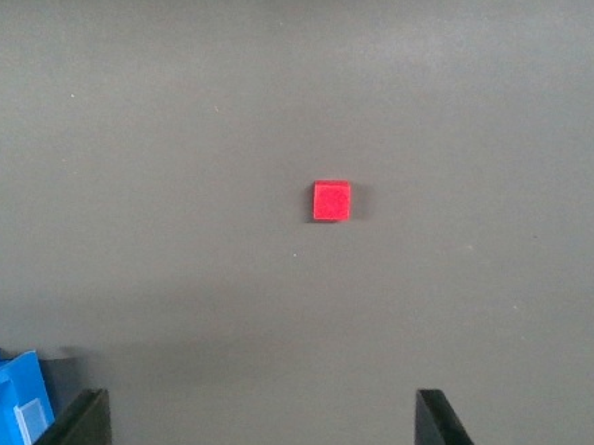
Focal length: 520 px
From the lens, the spot at pixel (410, 429) is about 610 mm away.
The range from the camera to the spot at pixel (508, 195) is 558 mm.
The camera is separated from the spot at pixel (585, 69) by 534 mm.
Going straight from the spot at pixel (431, 0) to the spot at pixel (585, 69) covers 172 mm.
From where the picture was taken, the spot at pixel (24, 307) is about 596 mm away.
The spot at pixel (14, 309) lies at roughly 597 mm from the camera.
As the crow flies, the spot at pixel (14, 309) to the spot at pixel (410, 429) is 484 mm.
